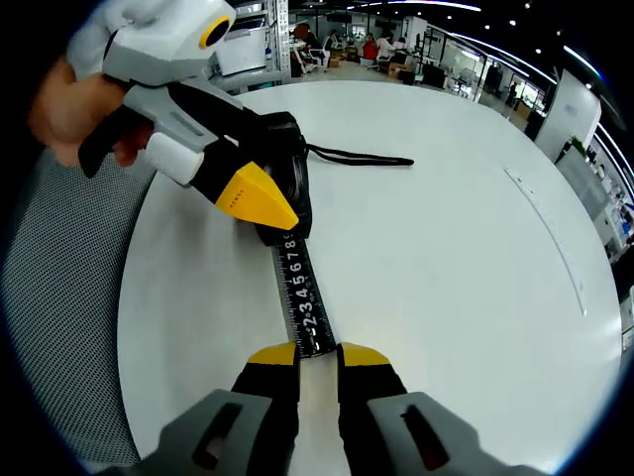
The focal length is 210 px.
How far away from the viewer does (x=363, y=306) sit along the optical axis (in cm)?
13.7

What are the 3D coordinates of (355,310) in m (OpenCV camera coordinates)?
(0.024, 0.044, 0.136)

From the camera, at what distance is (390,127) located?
0.277m

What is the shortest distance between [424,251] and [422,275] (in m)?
0.023

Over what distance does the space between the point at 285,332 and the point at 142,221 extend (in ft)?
0.719

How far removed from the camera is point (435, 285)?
0.472ft

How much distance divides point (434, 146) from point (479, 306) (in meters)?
0.237

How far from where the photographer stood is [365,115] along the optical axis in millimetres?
299

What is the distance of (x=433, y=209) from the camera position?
0.185 meters

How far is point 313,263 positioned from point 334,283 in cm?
2.2

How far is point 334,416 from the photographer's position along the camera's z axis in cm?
9.8

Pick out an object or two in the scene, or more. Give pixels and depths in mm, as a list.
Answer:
- tape measure case (285, 149): 120 mm
- blade (299, 288): 134 mm

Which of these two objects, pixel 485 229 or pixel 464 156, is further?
pixel 464 156

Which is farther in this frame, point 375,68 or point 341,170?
point 375,68

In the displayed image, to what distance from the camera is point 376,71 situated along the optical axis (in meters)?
3.212

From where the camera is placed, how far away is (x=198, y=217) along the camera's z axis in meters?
0.183

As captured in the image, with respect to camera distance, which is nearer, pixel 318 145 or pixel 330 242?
pixel 330 242

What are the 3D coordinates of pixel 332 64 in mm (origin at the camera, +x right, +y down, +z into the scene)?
(253, -3706, 3119)
